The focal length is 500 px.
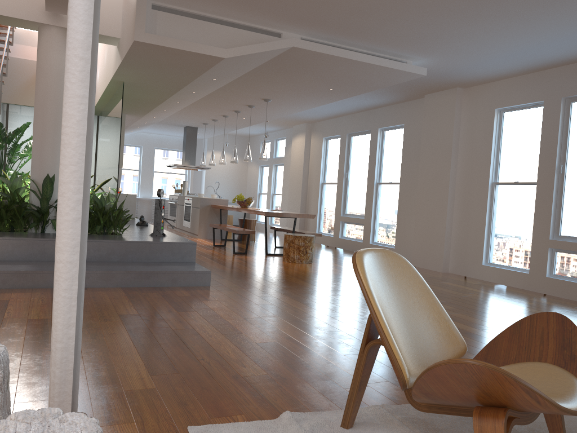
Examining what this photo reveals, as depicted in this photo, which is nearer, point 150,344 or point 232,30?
point 150,344

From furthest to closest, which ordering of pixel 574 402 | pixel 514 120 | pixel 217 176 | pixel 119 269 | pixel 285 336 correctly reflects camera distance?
pixel 217 176, pixel 514 120, pixel 119 269, pixel 285 336, pixel 574 402

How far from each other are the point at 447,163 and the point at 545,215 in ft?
5.68

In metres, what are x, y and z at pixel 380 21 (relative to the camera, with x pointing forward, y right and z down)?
(4.89, 0.90, -1.90)

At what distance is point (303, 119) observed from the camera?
1109cm

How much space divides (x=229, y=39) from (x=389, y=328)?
13.7 ft

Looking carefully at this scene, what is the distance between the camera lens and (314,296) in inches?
189

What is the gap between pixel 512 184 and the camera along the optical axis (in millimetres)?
6526

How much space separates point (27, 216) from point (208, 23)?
8.93 ft

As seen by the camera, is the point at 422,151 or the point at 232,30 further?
the point at 422,151

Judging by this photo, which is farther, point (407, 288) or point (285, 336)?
point (285, 336)

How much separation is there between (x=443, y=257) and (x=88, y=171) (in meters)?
6.30

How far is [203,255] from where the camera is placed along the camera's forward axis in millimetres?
7376

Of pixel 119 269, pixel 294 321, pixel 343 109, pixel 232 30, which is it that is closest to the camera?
pixel 294 321

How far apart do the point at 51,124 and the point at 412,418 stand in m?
4.81

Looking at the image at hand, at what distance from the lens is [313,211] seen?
1125 cm

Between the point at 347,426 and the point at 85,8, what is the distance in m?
1.85

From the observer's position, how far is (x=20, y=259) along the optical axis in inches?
187

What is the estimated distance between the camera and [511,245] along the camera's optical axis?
6.51 meters

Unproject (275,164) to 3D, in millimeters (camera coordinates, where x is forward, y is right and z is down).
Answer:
(13307, -338, -1388)

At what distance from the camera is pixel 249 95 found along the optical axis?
314 inches

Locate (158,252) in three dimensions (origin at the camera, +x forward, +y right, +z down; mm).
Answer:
(5293, -1382, 385)

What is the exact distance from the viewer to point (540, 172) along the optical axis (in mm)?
6091
